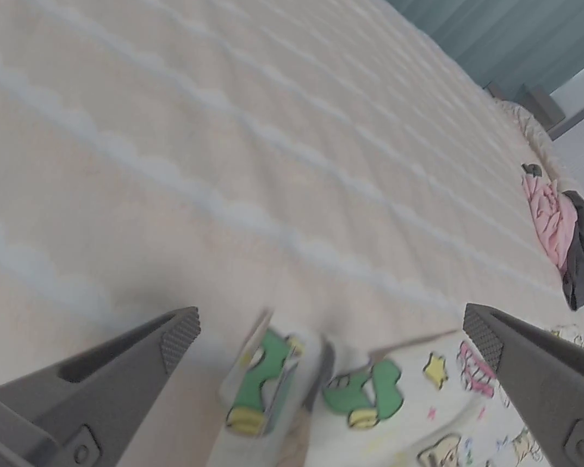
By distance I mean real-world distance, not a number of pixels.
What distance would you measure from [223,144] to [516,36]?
1.69m

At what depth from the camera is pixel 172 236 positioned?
0.476 ft

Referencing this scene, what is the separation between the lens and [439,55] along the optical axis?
77.4cm

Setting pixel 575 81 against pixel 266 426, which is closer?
pixel 266 426

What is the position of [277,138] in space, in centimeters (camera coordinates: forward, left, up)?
(21.2, 1.3, 7.3)

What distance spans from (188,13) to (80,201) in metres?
0.22

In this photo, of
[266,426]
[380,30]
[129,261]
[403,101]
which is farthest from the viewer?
[380,30]

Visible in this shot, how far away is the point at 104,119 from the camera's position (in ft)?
0.48

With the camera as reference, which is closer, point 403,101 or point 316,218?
point 316,218

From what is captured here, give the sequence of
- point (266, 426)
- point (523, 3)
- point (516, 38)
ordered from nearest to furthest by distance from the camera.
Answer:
point (266, 426)
point (523, 3)
point (516, 38)

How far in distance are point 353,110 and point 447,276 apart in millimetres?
203

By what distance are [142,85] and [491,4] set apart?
1.58 meters

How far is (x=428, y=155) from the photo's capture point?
1.117 ft

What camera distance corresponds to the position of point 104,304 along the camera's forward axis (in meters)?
0.12

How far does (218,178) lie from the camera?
17.2 cm

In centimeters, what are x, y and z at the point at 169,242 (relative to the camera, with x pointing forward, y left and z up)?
(14.3, 6.3, -0.6)

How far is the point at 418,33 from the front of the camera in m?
0.75

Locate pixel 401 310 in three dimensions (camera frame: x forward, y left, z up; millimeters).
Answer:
(204, -80, -61)

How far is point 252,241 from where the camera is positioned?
0.17 meters

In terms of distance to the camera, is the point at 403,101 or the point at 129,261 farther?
the point at 403,101

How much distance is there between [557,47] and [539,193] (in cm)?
128.6

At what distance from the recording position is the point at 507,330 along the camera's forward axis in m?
0.06
